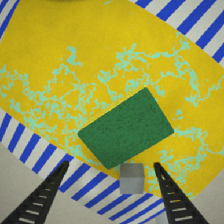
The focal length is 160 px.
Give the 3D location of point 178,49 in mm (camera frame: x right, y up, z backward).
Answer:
(77, 72, -167)

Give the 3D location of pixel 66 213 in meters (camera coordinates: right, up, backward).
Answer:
(-0.563, -1.227, -1.635)

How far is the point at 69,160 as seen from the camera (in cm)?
22.7

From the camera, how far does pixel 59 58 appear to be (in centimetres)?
18.2

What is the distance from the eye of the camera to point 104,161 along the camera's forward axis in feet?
0.592

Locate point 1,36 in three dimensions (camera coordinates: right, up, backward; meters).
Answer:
(-0.160, 0.106, -0.178)

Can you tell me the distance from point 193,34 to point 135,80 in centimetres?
9.2

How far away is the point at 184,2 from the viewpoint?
14.7 cm

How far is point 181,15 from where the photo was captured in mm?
154

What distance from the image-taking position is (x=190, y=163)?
8.34 inches

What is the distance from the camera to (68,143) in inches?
8.55

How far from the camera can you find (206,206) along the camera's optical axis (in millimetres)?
1449

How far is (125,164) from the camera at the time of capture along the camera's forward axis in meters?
0.217

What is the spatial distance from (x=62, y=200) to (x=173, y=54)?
1846 millimetres
